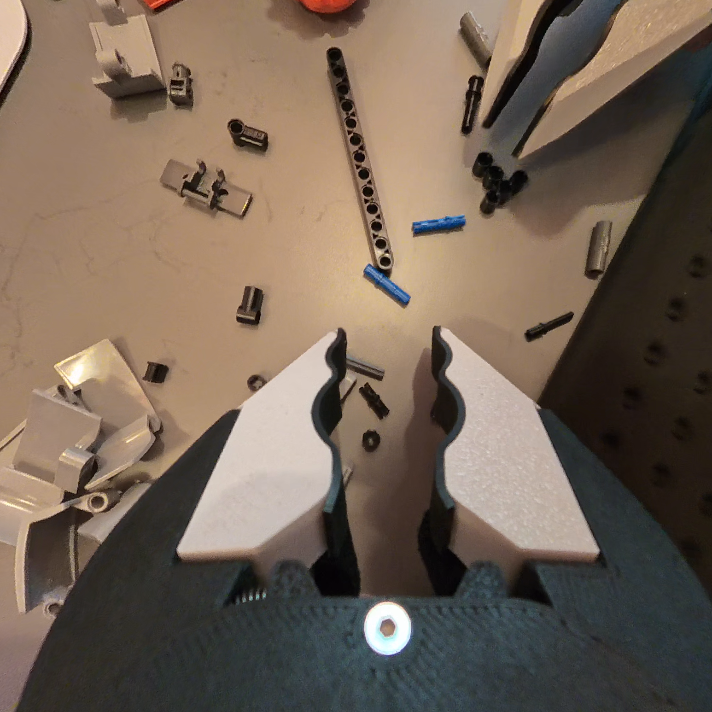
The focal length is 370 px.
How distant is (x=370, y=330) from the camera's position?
0.550 ft

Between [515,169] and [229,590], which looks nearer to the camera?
[229,590]

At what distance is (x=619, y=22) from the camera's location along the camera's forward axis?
0.383 feet

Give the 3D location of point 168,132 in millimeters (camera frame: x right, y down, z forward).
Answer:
(-82, -99, 180)

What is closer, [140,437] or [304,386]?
[304,386]

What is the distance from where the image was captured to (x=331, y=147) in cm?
17.8

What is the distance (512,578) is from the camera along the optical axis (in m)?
0.06

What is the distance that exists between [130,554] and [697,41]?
0.23m

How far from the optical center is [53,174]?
179 millimetres

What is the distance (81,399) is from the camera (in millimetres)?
165

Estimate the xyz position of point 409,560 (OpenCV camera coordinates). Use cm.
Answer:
(2.4, 8.9, 15.5)

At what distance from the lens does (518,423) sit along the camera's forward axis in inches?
3.34

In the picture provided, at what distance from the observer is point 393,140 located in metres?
0.18

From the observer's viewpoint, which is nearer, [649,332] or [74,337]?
[649,332]

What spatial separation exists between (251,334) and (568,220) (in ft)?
0.51

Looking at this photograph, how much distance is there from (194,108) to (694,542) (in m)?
0.28

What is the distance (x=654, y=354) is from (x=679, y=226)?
0.193 feet
